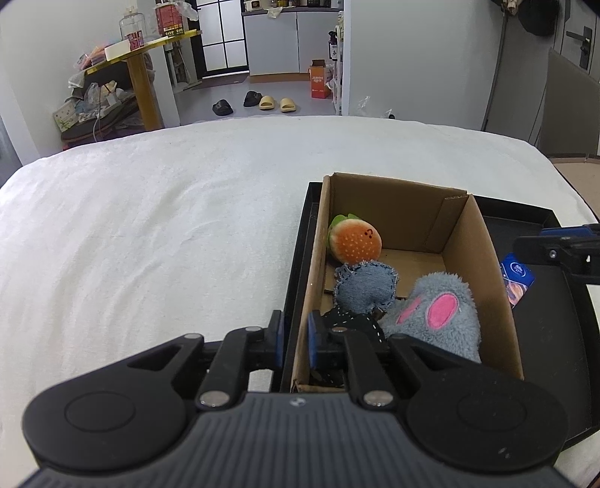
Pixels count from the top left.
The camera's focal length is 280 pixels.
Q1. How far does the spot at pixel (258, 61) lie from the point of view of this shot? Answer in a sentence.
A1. The camera sees the spot at pixel (258, 61) at a depth of 2254 mm.

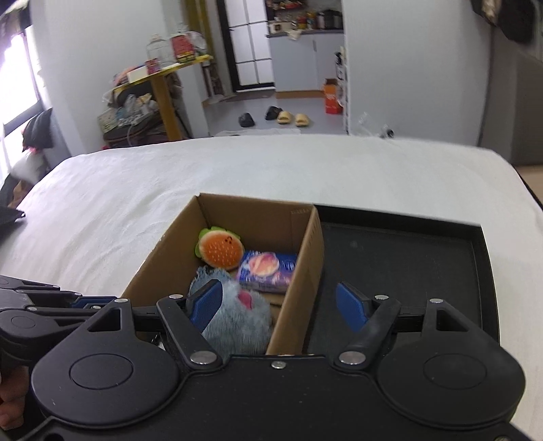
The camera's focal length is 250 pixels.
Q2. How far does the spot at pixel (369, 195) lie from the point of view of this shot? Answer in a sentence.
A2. The camera sees the spot at pixel (369, 195) at a depth of 450 mm.

